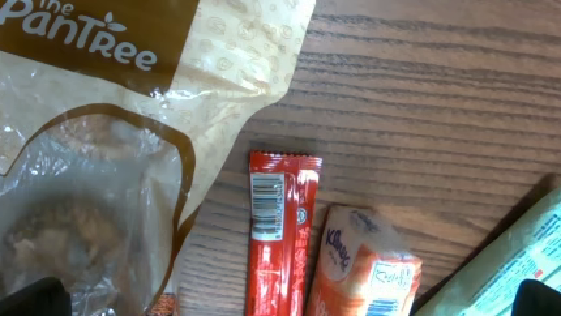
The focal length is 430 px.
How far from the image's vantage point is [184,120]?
0.162 m

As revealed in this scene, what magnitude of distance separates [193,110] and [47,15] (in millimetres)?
59

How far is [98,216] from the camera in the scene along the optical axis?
17.4cm

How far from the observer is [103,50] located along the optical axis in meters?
0.148

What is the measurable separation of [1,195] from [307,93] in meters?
0.133

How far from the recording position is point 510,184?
0.236 metres

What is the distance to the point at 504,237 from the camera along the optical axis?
0.234 meters

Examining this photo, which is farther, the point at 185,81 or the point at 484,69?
the point at 484,69

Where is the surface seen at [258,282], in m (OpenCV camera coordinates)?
(-0.010, 0.061, 0.209)

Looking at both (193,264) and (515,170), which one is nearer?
(193,264)

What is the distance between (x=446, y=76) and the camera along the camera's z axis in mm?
210

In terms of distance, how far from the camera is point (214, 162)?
0.191 metres

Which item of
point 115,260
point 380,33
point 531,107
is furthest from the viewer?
point 531,107

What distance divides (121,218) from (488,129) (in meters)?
0.187

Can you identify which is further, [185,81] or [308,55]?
[308,55]

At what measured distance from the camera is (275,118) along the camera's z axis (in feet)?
0.649

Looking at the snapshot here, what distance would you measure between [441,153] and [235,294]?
13.0 centimetres

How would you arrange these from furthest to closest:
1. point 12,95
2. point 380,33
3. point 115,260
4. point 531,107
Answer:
point 531,107 → point 380,33 → point 115,260 → point 12,95

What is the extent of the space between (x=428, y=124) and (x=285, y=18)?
3.74 inches

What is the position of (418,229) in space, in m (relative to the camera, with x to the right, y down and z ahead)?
(0.075, 0.039, 0.231)

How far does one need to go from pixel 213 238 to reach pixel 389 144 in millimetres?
99

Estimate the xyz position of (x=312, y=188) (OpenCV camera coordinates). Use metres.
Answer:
(0.015, 0.014, 0.201)

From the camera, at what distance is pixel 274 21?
0.168 m
